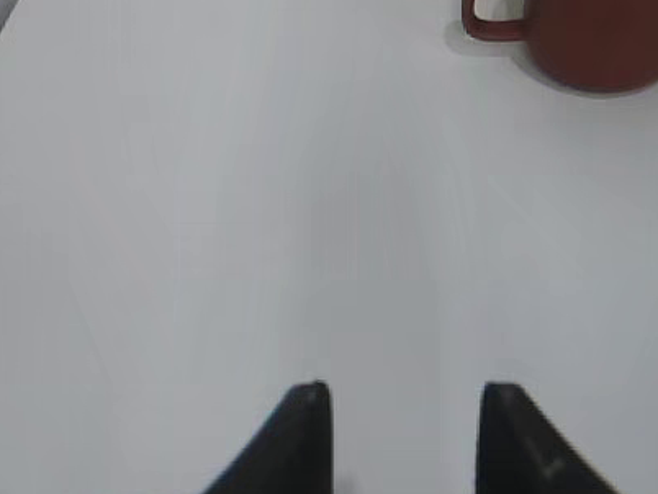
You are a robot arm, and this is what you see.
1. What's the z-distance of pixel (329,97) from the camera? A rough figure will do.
~44 cm.
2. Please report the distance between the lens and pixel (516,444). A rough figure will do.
~10 cm.
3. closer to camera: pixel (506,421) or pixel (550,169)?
Pixel (506,421).
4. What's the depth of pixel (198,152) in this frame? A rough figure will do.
~43 cm.
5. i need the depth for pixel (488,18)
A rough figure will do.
~47 cm.
